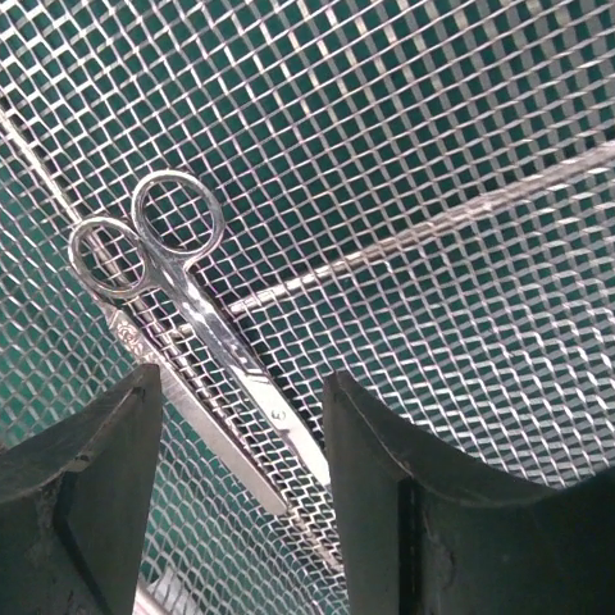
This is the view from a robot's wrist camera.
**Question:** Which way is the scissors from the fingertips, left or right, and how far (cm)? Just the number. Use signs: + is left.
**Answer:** 2.2

